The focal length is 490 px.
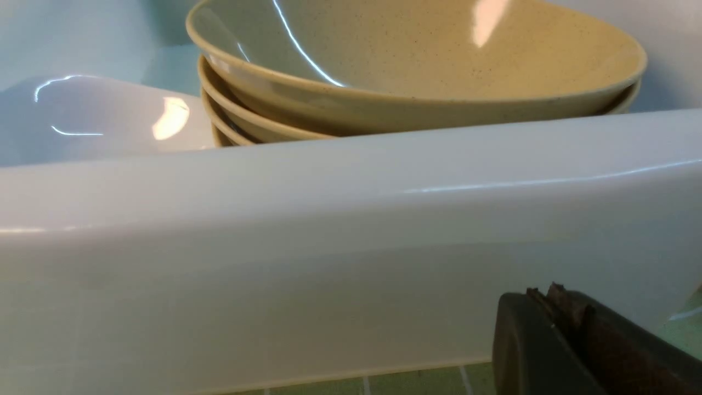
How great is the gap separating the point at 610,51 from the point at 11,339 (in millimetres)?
288

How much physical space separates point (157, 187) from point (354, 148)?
55mm

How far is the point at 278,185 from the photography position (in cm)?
13.5

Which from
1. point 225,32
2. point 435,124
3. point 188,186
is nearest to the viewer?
point 188,186

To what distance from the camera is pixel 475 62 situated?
1.099 feet

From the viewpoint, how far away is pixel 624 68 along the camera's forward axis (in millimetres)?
233

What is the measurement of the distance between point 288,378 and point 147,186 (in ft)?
0.38

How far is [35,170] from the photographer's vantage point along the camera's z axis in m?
0.14

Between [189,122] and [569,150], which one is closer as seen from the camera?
[569,150]

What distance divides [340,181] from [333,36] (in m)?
0.24

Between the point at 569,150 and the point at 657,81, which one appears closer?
the point at 569,150

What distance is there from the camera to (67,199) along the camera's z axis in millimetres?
132

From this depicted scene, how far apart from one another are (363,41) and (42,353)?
26.9cm

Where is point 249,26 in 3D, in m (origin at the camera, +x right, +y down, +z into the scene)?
(-0.064, -0.110, 0.308)

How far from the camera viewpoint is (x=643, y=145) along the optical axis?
0.15 meters

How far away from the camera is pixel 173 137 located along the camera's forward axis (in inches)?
12.47

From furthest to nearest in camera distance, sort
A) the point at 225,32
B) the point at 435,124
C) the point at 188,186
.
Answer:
the point at 225,32 > the point at 435,124 > the point at 188,186

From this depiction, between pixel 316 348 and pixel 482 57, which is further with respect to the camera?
pixel 482 57

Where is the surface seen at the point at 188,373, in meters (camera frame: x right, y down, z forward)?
(-0.066, 0.068, 0.200)

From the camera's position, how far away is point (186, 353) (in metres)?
0.19

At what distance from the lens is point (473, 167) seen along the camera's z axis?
0.14 metres

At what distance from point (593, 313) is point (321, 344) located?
0.384 ft

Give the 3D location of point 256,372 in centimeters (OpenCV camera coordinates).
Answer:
(-4.0, 7.0, 20.6)
